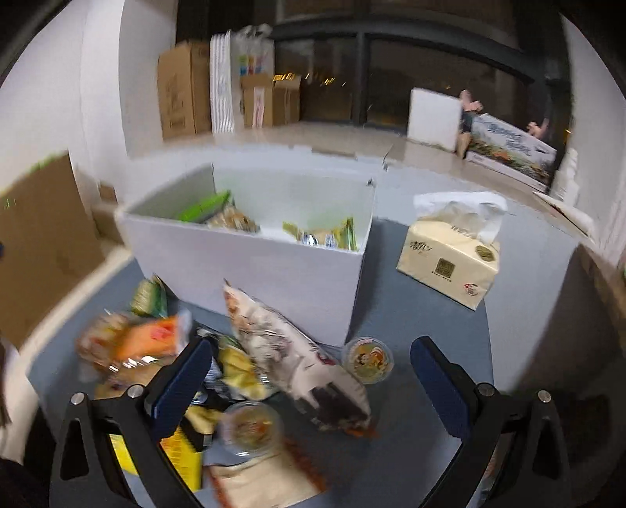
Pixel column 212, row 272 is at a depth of 224 mm.
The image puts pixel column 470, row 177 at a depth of 366 mm.
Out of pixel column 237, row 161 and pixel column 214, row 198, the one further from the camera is pixel column 237, row 161.
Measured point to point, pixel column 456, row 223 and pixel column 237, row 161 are 469 mm apart.
